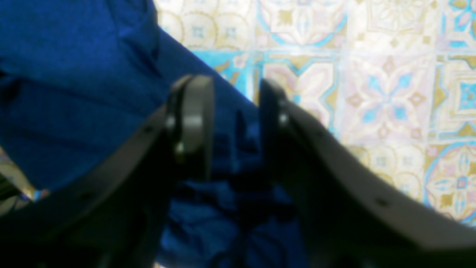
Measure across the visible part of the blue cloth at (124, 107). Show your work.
Physical size ≈ 15.3 cm
Edge pixels: (37, 187), (187, 50)
Size in pixels = √((187 − 37)² + (187 − 50)²) = 203 px
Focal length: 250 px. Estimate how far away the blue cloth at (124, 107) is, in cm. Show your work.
Depth = focal length × physical size / size in pixels = 250 × 15.3 / 203 = 18.8 cm
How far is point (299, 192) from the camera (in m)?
0.08
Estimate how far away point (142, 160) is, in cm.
7.1
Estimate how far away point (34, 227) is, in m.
0.05
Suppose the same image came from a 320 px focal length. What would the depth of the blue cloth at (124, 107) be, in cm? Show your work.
Depth = focal length × physical size / size in pixels = 320 × 15.3 / 203 = 24.1 cm
